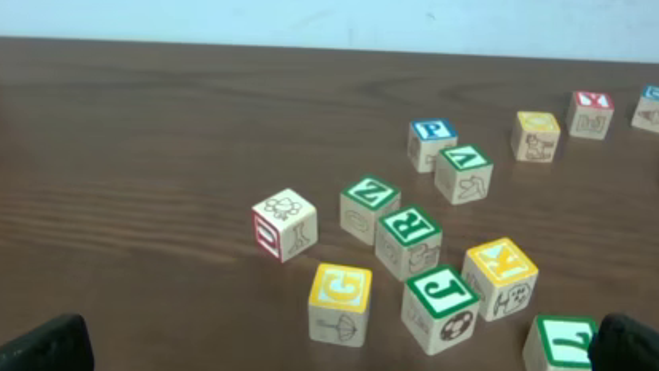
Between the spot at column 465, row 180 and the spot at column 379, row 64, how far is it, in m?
0.244 metres
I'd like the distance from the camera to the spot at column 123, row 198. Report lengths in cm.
38.4 centimetres
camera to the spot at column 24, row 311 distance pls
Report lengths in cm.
30.3 centimetres
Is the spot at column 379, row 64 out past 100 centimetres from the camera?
no
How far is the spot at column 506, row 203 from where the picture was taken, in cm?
37.8 centimetres
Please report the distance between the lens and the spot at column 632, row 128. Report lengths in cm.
46.1 centimetres
